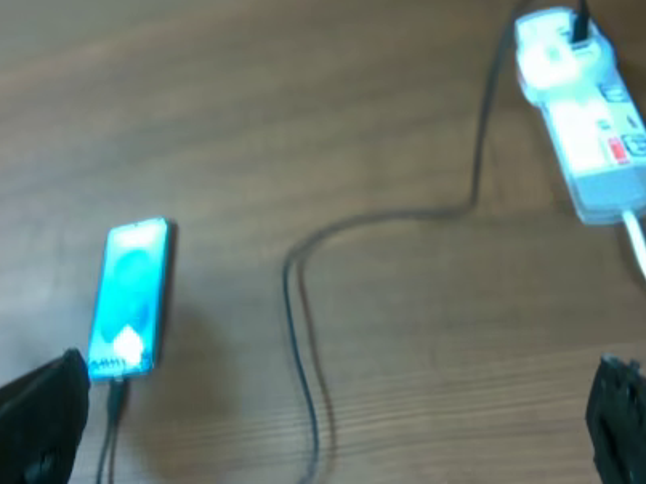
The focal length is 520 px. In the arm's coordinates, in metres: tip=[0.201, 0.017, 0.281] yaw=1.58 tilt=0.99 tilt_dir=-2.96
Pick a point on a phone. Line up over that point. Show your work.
Phone: pixel (125, 342)
Going straight down, the gripper lands at: (455, 471)
Gap right in the picture ≈ -0.270 m
Gap up in the picture ≈ 0.100 m
Picture right, in the arm's axes = (cos(yaw), sin(yaw)) = (cos(1.58), sin(1.58)) = (-0.009, 1.000)
Picture up, in the arm's axes = (-sin(yaw), cos(yaw)) = (-1.000, -0.009)
Move = gap right * picture right + gap up * picture up = -0.270 * (-0.009, 1.000) + 0.100 * (-1.000, -0.009) = (-0.098, -0.271) m
Target = tip + move = (0.201, 0.017) + (-0.098, -0.271) = (0.103, -0.254) m
Length of the move = sqrt((-0.098)^2 + (-0.271)^2) = 0.288 m
Lined up before moving (within 0.02 m)? 0.288 >= 0.02, so no
